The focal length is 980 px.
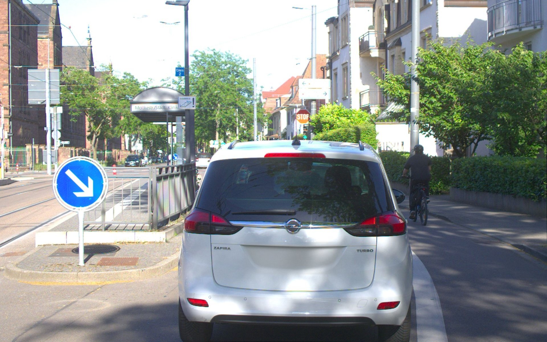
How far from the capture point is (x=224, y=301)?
22.7ft

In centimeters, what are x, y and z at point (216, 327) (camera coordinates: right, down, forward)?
(-39, 114, 697)

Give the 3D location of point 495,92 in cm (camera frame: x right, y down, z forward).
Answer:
(612, -205, 2674)

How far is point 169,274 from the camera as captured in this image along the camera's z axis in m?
11.9

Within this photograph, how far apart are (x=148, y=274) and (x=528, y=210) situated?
13.2m

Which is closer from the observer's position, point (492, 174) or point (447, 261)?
point (447, 261)

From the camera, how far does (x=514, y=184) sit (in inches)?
923

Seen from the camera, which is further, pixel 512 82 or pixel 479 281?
pixel 512 82

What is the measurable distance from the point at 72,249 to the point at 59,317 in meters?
5.09

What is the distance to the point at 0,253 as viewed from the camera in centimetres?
1504

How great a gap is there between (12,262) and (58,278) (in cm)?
256

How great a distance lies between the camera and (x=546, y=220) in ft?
67.6

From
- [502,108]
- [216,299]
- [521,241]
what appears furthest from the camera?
[502,108]

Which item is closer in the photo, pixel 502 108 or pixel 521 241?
pixel 521 241

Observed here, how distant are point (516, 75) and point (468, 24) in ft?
68.4

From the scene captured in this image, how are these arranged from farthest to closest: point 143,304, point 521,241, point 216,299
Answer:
point 521,241, point 143,304, point 216,299

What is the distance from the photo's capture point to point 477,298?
10462 mm

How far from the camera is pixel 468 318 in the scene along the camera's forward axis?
30.5 feet

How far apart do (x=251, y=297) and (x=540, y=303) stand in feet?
14.6

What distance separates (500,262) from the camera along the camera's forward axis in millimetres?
13784

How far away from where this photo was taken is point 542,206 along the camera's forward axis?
21597 mm

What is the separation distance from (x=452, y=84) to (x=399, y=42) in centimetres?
2800

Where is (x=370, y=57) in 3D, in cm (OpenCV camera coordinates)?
(647, -714, 6392)
